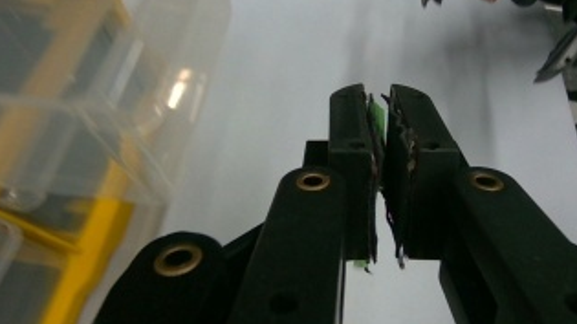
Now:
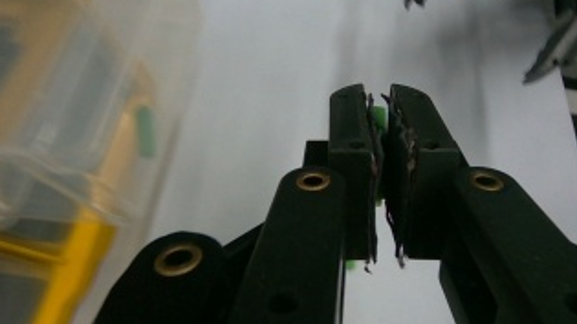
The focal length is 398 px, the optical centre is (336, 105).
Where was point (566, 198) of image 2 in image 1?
[571, 202]
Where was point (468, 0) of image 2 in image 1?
[474, 11]
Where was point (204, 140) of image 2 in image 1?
[216, 137]
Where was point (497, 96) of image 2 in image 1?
[502, 103]
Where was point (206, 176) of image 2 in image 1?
[218, 173]
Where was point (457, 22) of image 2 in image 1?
[463, 32]
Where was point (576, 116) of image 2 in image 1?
out of view
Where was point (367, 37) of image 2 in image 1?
[376, 43]
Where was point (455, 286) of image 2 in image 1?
on the gripper
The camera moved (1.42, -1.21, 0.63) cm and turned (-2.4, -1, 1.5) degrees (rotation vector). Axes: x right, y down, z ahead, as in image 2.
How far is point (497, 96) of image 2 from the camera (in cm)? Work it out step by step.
Same point in image 1: (502, 103)
Lens distortion: small
With the camera's turn undone = (502, 103) rotated by (2.4, 1, -1.5) degrees = (510, 82)
Disparity in y = 82 - 96 = -14 px
Pixels from centre = 82 - 105 = -23 px
Depth = (focal length * move down - pixels from centre * move ahead) / disparity = (398 * (-1.21) - (-23) * 0.63) / (-14) = (-481.58 - (-14.49)) / (-14) = -467.09 / (-14) = 33.4 cm
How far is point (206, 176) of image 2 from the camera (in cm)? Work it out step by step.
Same point in image 1: (218, 173)
Lens distortion: small
With the camera's turn undone = (218, 173) rotated by (2.4, 1, -1.5) degrees = (228, 159)
Disparity in x = 228 - 206 = 22 px
Pixels from centre = 228 - 336 = -108 px
Depth = (focal length * move right - pixels from centre * move ahead) / disparity = (398 * 1.42 - (-108) * 0.63) / 22 = (565.16 - (-68.04)) / 22 = 633.2 / 22 = 28.8 cm
